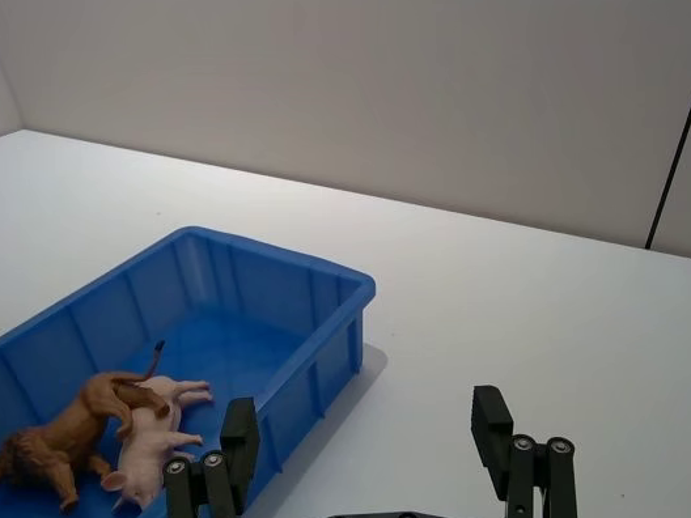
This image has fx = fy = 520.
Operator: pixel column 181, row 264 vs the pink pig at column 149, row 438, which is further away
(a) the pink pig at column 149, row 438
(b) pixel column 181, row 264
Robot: (b) pixel column 181, row 264
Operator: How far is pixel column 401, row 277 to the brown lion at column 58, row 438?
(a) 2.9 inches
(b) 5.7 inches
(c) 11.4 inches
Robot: (c) 11.4 inches
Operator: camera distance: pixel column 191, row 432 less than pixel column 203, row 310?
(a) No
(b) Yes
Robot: (b) Yes
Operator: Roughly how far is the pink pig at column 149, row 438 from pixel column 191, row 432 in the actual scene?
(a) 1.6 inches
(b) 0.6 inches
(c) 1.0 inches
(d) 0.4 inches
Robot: (a) 1.6 inches
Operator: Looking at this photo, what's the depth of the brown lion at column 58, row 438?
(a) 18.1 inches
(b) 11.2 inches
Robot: (b) 11.2 inches
